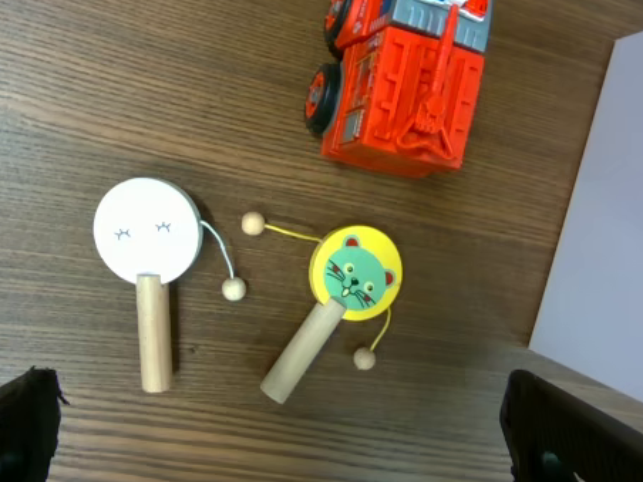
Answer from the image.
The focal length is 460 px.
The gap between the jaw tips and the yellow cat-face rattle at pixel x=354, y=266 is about 15.0 centimetres.
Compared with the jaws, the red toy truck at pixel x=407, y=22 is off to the right.
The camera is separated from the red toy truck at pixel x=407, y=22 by 17.3 centimetres.
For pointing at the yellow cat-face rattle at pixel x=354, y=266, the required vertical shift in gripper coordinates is down.
